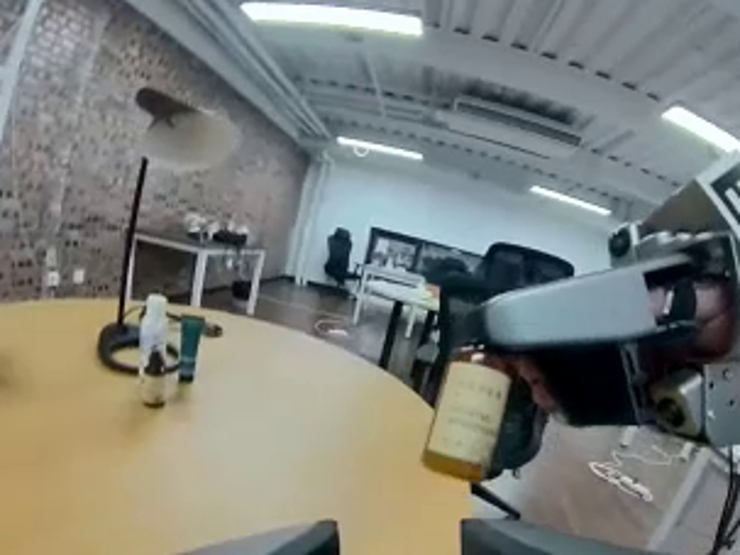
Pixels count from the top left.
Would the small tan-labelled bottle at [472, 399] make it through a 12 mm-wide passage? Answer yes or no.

No

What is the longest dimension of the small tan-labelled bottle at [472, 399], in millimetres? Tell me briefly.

That's around 52 mm.

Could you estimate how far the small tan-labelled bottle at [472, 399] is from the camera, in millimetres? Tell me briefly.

It's about 148 mm away.

